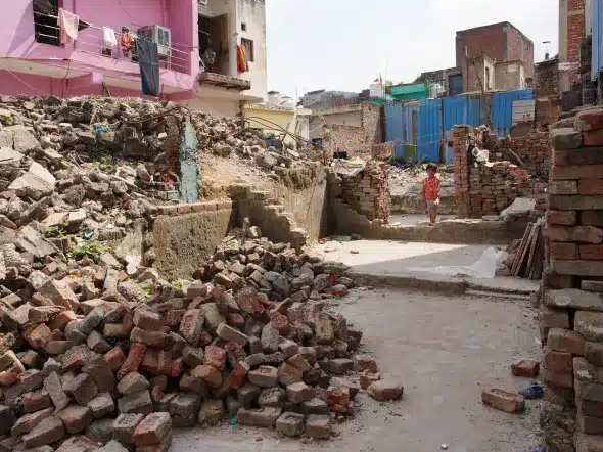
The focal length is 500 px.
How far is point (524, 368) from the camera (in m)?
4.188
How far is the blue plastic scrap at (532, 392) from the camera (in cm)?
383.4
